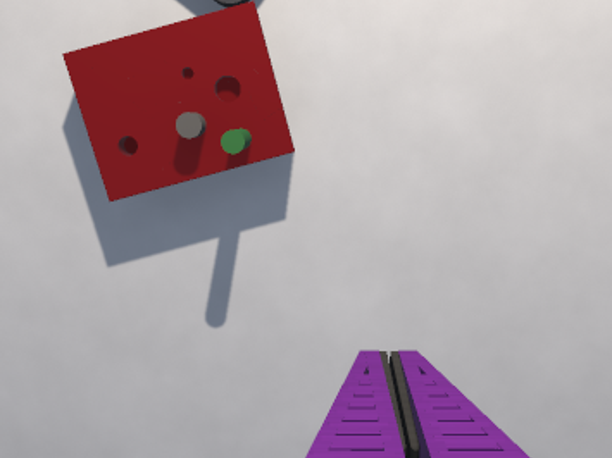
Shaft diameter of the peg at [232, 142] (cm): 1.3
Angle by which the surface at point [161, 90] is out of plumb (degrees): 90
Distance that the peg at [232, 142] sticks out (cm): 6.1
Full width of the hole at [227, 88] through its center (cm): 1.7
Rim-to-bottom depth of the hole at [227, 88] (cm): 0.9
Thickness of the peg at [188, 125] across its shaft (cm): 1.5
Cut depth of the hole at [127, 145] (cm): 1.5
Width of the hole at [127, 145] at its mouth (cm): 1.2
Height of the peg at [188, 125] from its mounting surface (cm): 2.2
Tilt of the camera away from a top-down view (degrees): 9
